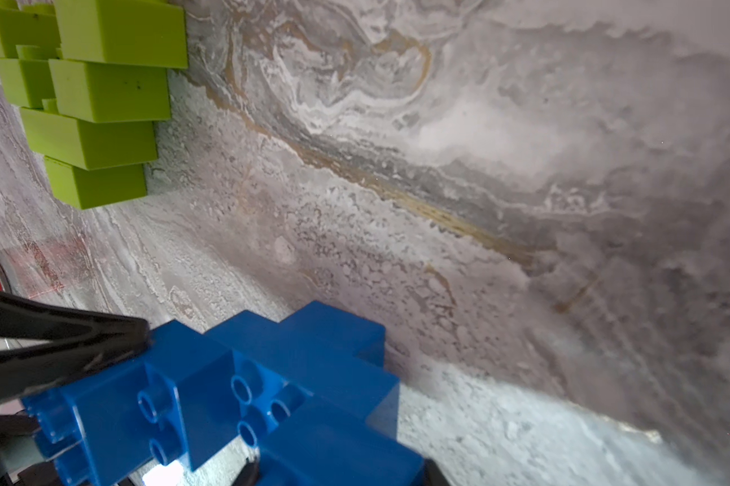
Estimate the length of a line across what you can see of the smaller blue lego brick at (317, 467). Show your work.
Actual size ≈ 3.5 cm
Endpoints: (260, 458), (421, 485)
Apparent size = sqrt((421 - 260)^2 + (485 - 458)^2) = 163 px
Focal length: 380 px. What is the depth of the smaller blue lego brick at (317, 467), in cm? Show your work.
Distance from the camera = focal length * actual size / apparent size = 380 * 3.5 / 163 = 8.2 cm
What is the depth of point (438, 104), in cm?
9.6
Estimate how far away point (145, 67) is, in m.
0.150
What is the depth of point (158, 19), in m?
0.135
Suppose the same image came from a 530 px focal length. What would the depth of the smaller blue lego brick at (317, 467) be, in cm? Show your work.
Distance from the camera = focal length * actual size / apparent size = 530 * 3.5 / 163 = 11.4 cm
